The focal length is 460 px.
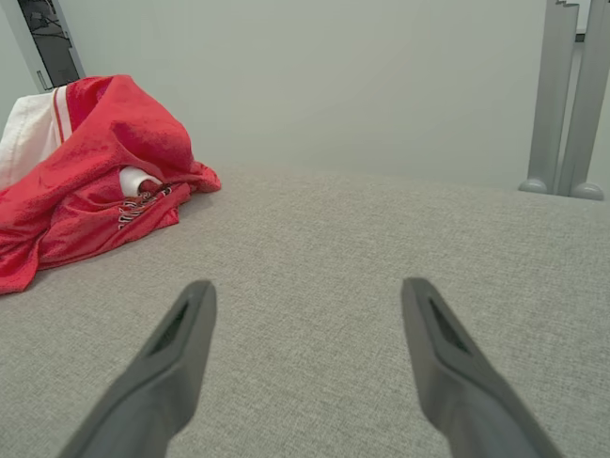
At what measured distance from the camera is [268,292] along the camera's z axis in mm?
304

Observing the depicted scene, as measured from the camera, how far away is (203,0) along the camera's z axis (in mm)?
831

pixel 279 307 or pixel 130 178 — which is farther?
pixel 130 178

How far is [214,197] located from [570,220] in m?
0.31

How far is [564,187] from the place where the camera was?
0.67 m

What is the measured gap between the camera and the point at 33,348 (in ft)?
0.98

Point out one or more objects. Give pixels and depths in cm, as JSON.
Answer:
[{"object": "garment", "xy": [81, 182], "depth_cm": 36.6}]

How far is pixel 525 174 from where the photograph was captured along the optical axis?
685mm

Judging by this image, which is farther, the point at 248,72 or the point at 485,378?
the point at 248,72

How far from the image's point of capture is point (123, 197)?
38.5cm

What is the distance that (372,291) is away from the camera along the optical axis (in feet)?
0.95

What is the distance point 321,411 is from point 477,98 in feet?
1.90

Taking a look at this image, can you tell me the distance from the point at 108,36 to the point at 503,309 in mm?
1017

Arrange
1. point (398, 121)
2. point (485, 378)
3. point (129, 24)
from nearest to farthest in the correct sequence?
1. point (485, 378)
2. point (398, 121)
3. point (129, 24)

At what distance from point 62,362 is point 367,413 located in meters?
0.20

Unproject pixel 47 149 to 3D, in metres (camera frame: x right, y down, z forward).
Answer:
(-0.267, -0.083, 0.476)

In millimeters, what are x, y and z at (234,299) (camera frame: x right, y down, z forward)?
(-47, 47, 305)

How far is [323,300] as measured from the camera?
0.29 metres
